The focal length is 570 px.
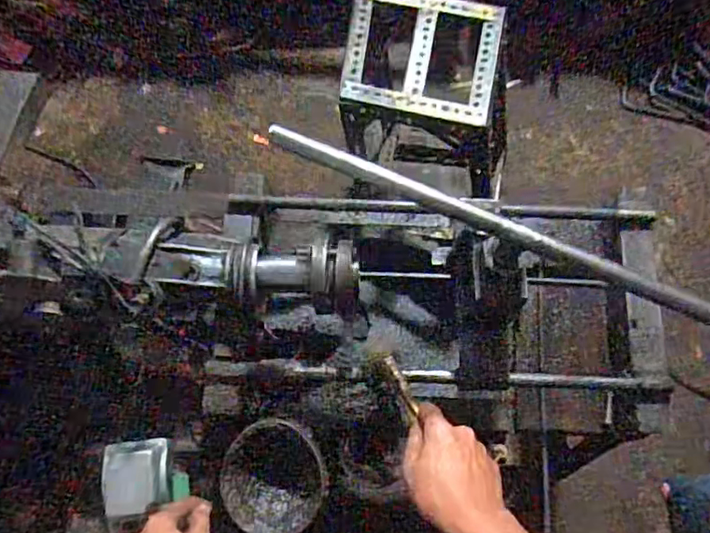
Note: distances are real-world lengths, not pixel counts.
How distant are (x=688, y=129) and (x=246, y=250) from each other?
4.540 ft

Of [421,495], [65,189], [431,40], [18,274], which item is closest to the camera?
[421,495]

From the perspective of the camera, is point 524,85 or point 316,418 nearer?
point 316,418

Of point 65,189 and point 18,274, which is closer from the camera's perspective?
point 18,274

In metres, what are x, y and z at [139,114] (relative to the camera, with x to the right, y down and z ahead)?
(-0.558, -0.395, 1.519)

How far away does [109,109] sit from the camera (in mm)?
1514

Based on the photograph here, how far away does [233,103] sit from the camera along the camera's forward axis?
1583 millimetres

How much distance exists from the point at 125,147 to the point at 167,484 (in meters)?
1.06

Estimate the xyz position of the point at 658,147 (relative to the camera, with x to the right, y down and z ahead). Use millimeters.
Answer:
(838, -328, 1522)

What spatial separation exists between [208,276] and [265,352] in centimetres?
11.1

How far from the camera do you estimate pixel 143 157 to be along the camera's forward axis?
4.876ft

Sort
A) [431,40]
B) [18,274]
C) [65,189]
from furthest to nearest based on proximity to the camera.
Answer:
[65,189]
[431,40]
[18,274]

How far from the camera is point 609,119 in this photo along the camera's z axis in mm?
1508

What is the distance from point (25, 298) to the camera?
2.064ft

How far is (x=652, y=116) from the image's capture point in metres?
1.50

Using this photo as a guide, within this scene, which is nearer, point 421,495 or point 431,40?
point 421,495

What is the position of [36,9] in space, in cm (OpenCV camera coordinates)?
(-89.1, -72.0, 165.5)

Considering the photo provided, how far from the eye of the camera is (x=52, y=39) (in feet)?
5.34

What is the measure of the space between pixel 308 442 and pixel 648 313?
0.41 m

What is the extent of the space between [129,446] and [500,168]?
3.413 feet

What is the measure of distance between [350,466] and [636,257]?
42.2 cm

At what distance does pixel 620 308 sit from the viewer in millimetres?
656

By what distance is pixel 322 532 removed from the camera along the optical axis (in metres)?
0.61
